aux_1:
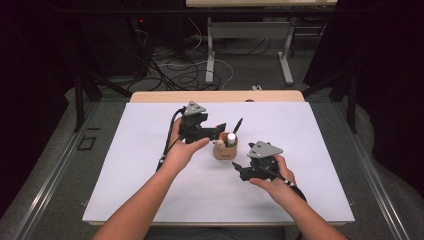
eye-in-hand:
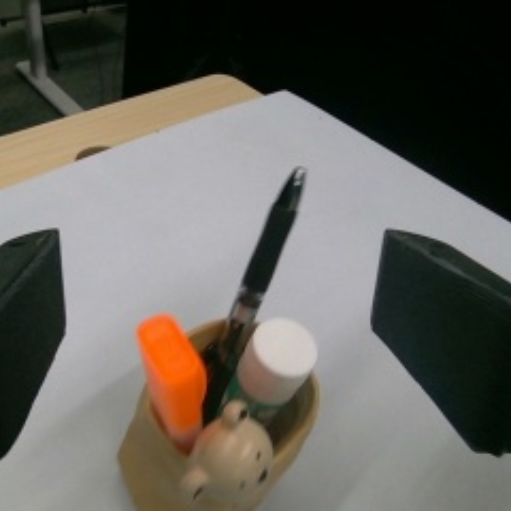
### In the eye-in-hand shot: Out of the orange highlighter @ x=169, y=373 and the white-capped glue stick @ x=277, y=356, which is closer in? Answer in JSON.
{"result": "orange highlighter"}

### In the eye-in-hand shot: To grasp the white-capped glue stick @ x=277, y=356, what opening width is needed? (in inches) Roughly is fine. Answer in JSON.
{"result_in": 1}

